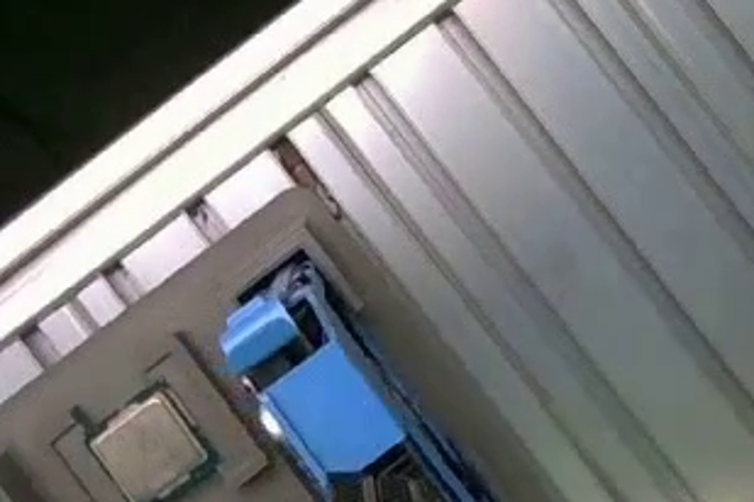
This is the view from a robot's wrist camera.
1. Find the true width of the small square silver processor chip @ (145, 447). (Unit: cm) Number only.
3.3
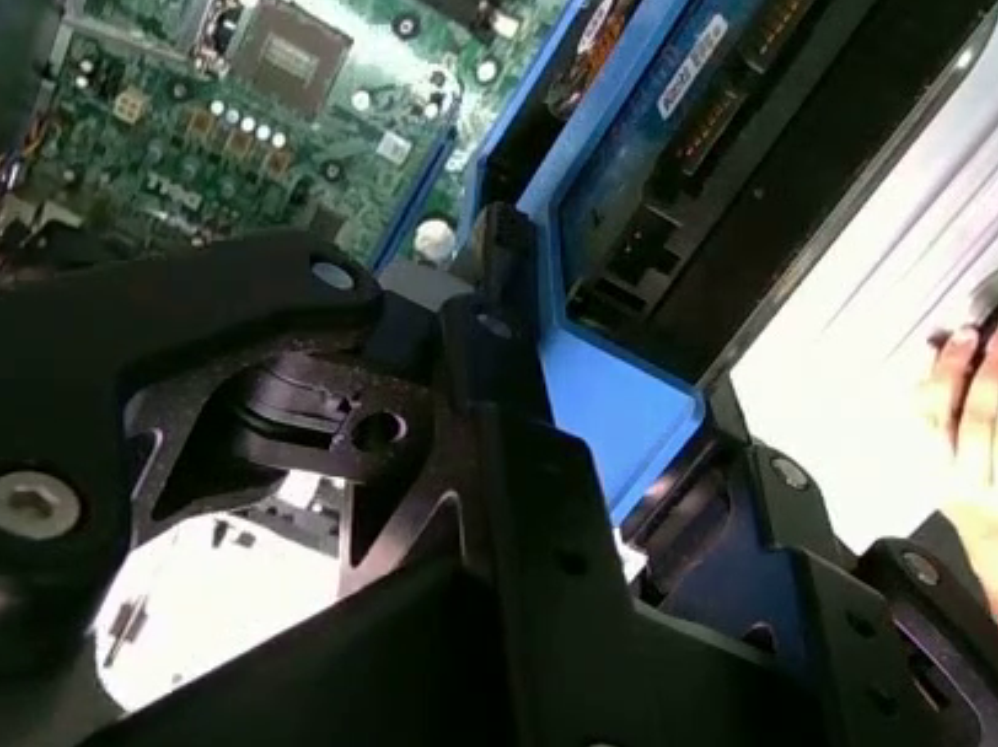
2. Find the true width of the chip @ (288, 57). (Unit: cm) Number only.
4.2
